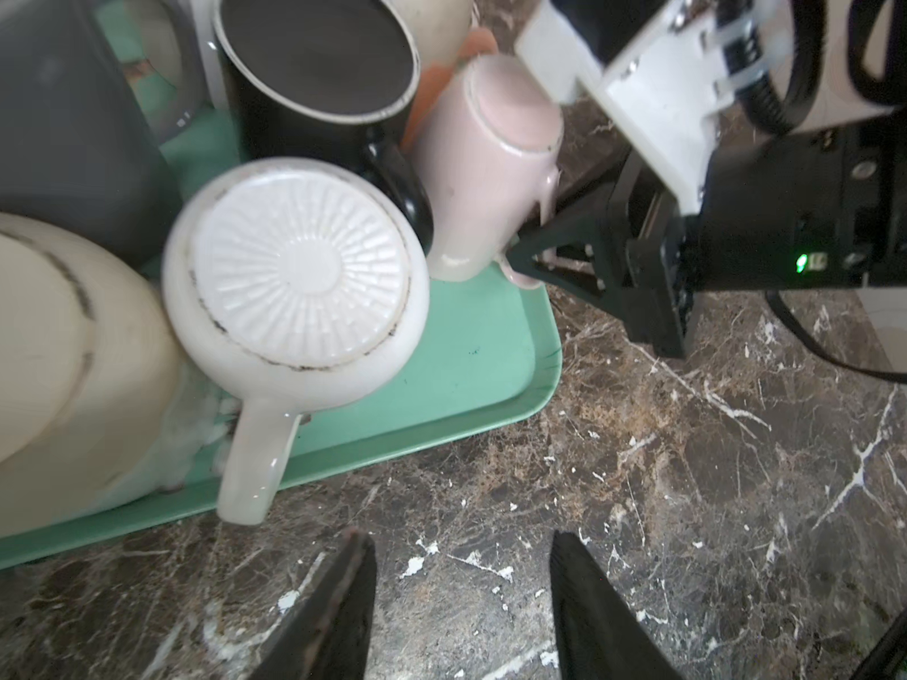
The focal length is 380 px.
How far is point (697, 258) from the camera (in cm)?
15.7
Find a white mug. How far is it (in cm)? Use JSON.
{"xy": [301, 264], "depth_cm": 13.6}
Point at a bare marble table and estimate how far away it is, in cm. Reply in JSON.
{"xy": [690, 471], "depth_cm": 29.9}
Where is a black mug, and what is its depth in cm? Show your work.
Position in the image: (318, 52)
Edges: (240, 134), (408, 120)
Size in pixels = sqrt((408 - 240)^2 + (134 - 120)^2) = 169 px
Actual size ≈ 7.2 cm
Depth = focal length * actual size / size in pixels = 380 * 7.2 / 169 = 16.2 cm
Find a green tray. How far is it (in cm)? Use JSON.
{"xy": [483, 364], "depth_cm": 25.2}
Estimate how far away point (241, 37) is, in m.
0.140
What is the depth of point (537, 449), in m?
0.256
